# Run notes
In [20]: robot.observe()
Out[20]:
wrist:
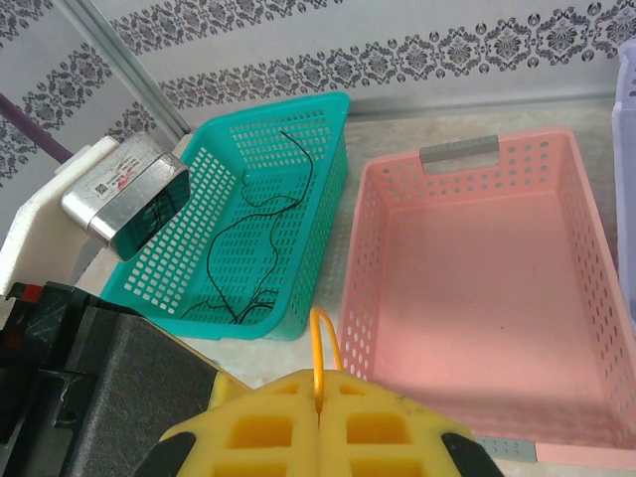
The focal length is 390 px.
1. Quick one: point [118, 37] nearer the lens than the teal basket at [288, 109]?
no
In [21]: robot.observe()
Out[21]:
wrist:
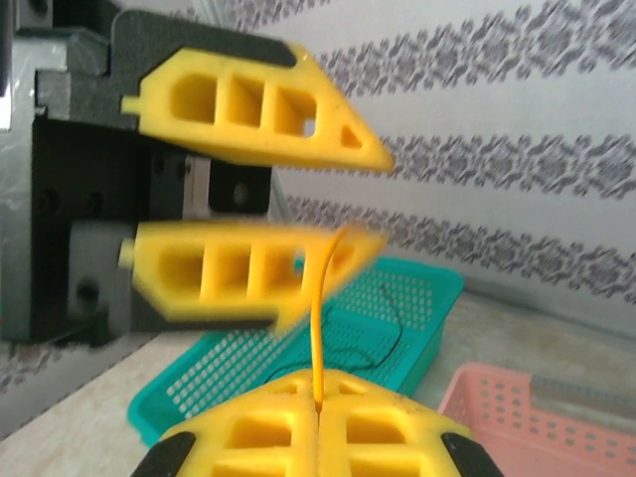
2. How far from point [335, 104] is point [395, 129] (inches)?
~20.6 in
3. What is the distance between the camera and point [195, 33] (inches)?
~3.3 in
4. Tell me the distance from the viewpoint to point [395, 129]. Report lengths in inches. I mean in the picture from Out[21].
~23.1 in
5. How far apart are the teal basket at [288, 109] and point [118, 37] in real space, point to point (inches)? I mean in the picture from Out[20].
~17.5 in
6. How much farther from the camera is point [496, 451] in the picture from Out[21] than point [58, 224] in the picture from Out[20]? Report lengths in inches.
9.5 in
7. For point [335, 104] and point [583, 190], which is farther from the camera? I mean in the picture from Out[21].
point [583, 190]
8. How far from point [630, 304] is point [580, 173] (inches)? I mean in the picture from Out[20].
~4.9 in
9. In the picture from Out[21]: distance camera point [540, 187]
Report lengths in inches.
~18.6 in
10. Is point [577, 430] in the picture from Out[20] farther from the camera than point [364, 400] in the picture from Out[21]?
yes
